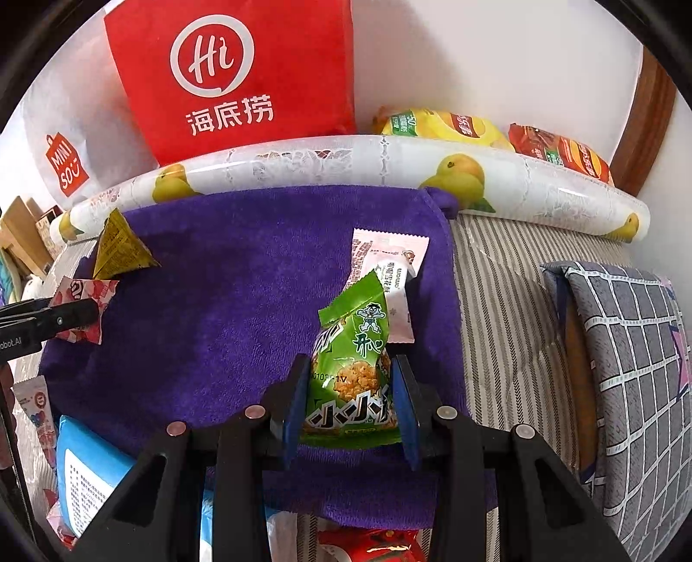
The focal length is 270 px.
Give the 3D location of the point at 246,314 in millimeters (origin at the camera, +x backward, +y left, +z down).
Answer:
(-172, 72, 14)

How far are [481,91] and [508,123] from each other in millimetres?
64

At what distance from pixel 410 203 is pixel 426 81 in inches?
8.26

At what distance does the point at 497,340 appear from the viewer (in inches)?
6.43

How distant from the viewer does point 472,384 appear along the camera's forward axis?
0.487 feet

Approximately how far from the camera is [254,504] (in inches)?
1.69

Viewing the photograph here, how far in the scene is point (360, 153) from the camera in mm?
177

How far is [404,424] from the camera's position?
0.084 meters

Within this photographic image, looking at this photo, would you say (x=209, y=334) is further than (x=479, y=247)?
No

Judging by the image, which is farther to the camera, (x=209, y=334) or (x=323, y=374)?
(x=209, y=334)

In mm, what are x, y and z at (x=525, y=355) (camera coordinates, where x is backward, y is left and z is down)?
(-155, -122, 43)

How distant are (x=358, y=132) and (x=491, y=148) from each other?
0.190 metres

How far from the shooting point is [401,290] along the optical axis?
0.502 feet

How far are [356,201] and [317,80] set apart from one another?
0.111 m

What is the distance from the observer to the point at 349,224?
196 mm

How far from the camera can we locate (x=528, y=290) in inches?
7.25
